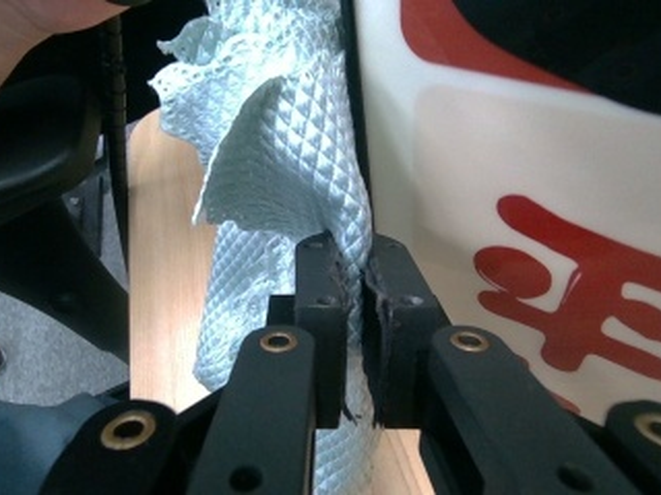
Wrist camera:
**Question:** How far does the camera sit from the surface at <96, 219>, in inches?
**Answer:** 47.5in

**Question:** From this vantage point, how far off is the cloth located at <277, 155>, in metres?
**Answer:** 0.096m

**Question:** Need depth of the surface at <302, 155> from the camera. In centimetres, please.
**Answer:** 9.3cm

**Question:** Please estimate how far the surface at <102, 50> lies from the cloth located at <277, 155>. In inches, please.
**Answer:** 7.8in

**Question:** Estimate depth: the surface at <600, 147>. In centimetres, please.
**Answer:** 7.2cm

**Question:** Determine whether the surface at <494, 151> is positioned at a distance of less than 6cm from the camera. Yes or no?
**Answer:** No

